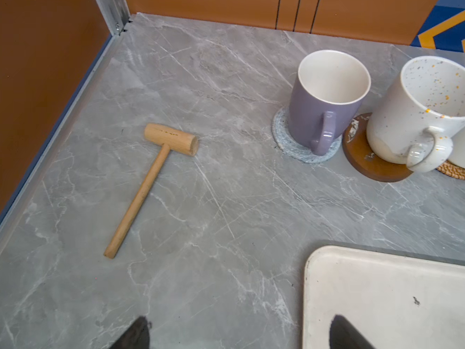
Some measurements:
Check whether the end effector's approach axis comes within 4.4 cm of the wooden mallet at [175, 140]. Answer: no
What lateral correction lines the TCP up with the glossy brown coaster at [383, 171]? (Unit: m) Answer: Roughly 0.195 m right.
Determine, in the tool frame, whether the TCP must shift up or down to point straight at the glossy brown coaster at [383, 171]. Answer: The gripper should go down.
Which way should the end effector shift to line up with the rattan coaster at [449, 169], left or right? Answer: My answer: right.
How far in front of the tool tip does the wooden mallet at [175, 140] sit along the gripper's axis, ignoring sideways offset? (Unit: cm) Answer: 25.8 cm from the fingertips.
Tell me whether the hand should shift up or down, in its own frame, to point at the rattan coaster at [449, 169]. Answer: You'd move down.
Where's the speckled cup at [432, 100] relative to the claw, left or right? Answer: Looks like right.
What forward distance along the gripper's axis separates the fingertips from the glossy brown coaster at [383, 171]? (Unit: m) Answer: Approximately 0.241 m.
